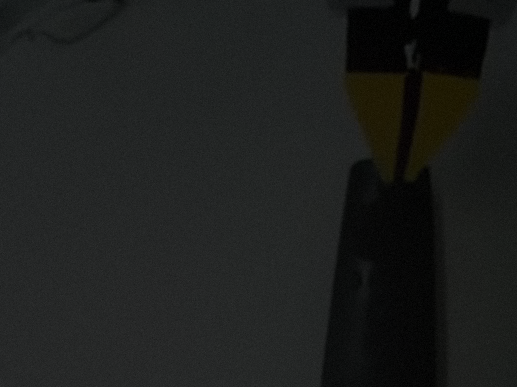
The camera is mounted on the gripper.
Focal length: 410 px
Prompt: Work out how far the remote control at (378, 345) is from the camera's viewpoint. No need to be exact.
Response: 124 mm

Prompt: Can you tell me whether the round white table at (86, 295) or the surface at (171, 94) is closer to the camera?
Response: the round white table at (86, 295)

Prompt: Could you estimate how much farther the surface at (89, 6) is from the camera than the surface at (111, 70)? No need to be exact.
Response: 283 mm

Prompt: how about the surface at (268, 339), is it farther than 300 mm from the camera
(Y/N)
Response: N

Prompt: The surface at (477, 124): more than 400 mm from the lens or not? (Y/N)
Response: N

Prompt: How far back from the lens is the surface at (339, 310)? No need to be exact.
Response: 140 mm

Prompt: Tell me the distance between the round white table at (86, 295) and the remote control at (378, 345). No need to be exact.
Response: 148 mm

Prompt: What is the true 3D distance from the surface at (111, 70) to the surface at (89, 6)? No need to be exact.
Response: 402 mm

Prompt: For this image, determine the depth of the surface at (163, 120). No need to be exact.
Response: 284 mm

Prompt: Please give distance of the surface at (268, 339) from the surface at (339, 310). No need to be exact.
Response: 32 mm

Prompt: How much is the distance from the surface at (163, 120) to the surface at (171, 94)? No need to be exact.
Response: 37 mm

